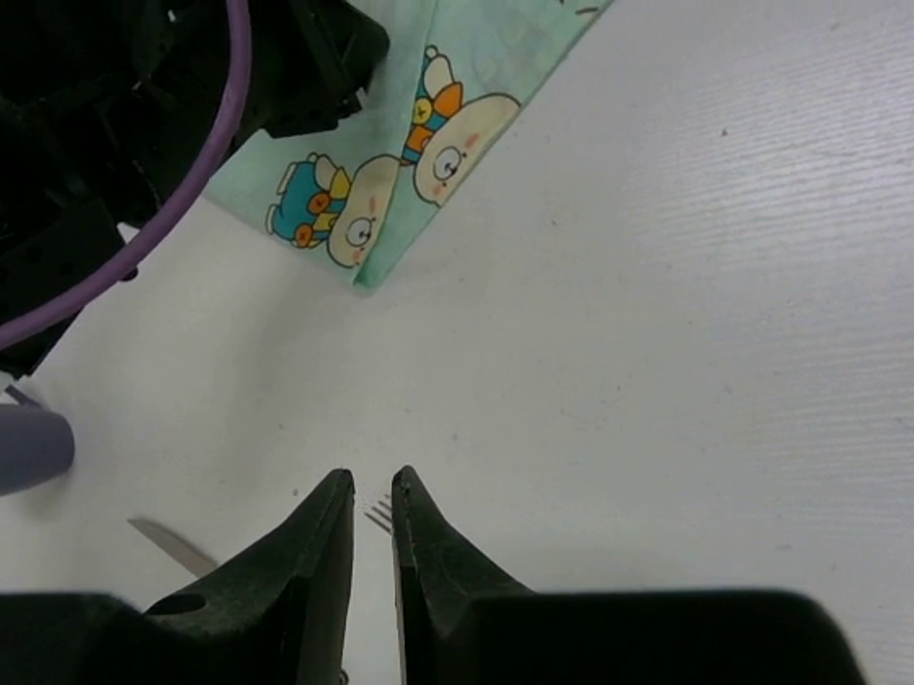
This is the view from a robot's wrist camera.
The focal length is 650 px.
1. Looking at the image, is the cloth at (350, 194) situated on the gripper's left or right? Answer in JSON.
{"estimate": "left"}
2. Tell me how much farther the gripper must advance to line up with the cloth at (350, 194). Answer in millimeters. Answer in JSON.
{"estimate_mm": 270}
